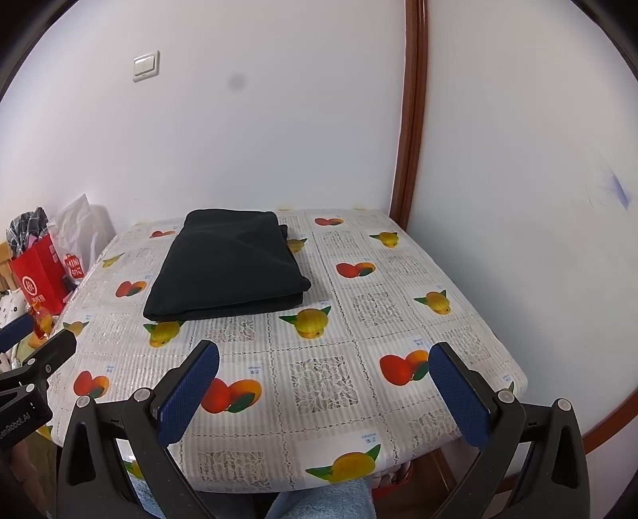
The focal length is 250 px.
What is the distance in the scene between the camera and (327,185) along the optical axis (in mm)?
757

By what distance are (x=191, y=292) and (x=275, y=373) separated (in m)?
0.186

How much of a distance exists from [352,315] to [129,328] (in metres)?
0.398

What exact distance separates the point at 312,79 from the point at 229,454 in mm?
836

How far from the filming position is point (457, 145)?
51.8cm

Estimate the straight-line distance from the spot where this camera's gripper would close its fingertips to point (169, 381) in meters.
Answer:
0.082

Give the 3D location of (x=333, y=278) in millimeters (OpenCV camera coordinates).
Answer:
(18, 11, 480)

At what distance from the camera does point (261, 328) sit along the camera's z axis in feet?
1.202

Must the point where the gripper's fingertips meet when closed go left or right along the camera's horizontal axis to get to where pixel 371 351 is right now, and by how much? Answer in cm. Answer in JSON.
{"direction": "right", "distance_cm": 6.8}

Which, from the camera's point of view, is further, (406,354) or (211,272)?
(211,272)

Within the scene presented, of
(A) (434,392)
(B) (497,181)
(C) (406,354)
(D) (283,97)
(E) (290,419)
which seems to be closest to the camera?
(E) (290,419)

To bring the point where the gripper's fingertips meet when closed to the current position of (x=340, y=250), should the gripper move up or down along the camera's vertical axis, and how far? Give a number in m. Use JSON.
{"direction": "up", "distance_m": 0.088}

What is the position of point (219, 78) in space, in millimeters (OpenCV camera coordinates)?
(-294, -545, 490)

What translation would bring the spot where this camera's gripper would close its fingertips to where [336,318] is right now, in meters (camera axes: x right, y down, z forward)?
(0.019, 0.038, 0.266)

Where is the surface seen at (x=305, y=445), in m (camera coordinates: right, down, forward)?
(-0.021, 0.195, 0.229)

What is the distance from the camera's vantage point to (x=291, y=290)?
1.210ft

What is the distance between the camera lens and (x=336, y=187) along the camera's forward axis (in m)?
0.767

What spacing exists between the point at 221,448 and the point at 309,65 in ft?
2.809

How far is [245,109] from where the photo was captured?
568mm

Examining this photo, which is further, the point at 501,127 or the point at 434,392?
the point at 501,127

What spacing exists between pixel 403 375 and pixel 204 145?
2.450ft

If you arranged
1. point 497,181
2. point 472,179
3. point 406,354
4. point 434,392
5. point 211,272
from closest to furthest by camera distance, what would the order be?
point 434,392, point 406,354, point 211,272, point 497,181, point 472,179

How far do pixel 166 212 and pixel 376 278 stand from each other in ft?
2.224

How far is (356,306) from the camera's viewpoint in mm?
420

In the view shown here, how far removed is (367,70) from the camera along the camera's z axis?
1.830ft

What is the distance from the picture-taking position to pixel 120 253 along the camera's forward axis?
0.514 metres
